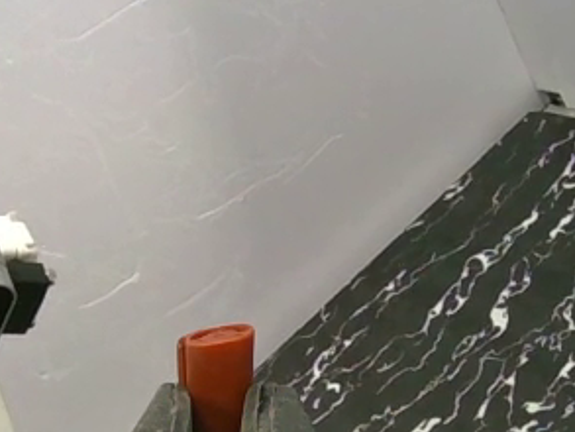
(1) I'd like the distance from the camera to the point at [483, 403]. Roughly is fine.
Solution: Around 0.63 metres
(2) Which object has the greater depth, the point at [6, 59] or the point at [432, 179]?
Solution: The point at [432, 179]
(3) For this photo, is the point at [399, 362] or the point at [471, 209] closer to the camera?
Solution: The point at [399, 362]
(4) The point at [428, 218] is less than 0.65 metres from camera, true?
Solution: Nope
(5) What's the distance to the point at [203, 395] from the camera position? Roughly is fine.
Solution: Around 0.14 metres
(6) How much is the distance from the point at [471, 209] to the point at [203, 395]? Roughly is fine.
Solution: Around 0.71 metres
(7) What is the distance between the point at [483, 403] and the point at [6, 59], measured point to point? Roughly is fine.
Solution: Around 0.45 metres
